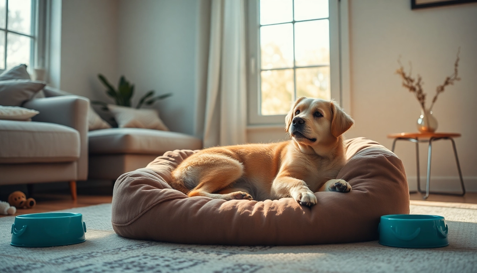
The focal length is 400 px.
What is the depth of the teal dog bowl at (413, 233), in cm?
139.6
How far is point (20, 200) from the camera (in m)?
2.742
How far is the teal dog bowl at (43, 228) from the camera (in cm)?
146.0
